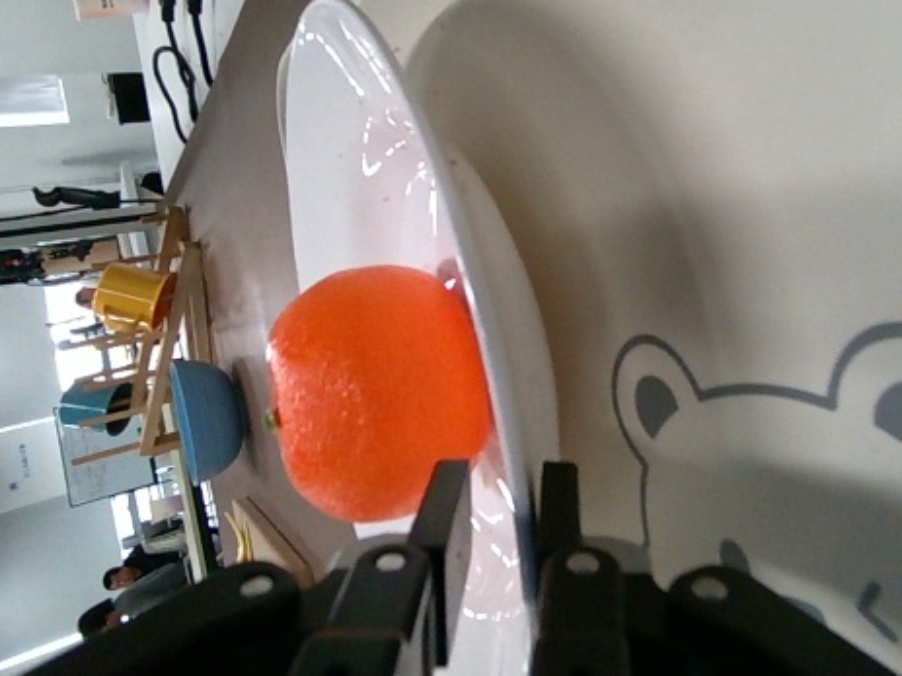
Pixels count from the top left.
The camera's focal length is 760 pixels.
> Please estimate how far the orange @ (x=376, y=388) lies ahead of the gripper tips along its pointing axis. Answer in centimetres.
Roughly 4 cm.
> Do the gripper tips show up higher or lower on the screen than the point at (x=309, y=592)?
Higher.
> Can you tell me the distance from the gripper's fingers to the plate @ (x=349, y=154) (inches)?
Roughly 6 in.
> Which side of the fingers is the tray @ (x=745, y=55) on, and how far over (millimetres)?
47 mm to the right.
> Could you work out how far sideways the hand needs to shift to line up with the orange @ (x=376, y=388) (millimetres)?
36 mm to the left.
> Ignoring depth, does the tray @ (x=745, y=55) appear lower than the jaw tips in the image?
No.
